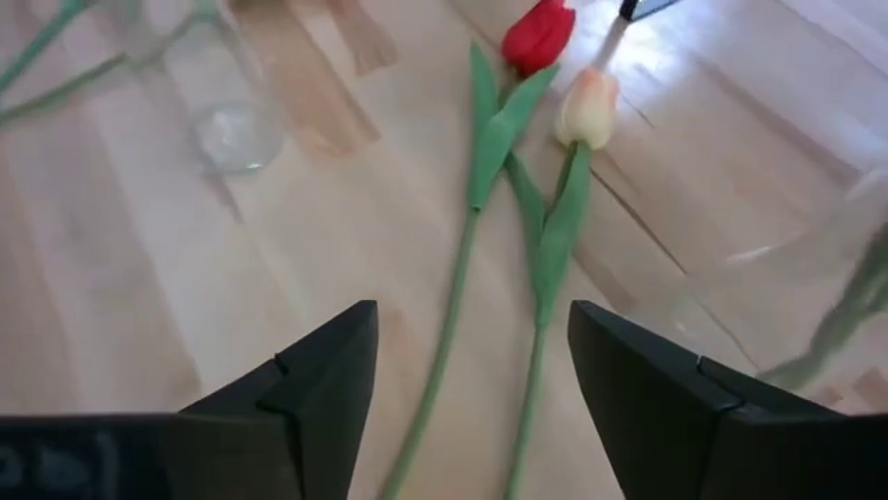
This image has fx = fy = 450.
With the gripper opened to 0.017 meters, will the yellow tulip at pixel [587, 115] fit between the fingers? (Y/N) N.
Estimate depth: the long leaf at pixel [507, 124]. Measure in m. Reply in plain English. 0.241 meters.
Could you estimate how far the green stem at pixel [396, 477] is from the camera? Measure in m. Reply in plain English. It's roughly 0.177 meters from the lens.
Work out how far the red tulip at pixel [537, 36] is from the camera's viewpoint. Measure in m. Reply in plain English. It's about 0.256 meters away.
